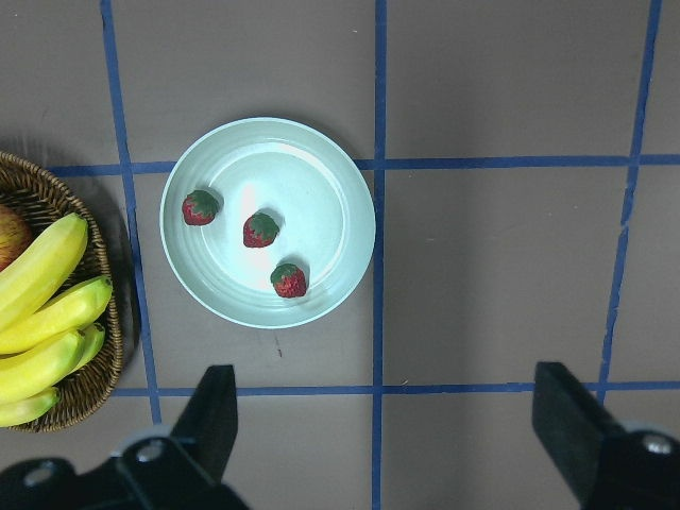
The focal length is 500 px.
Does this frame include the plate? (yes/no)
yes
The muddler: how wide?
I don't see the muddler anywhere in the frame.
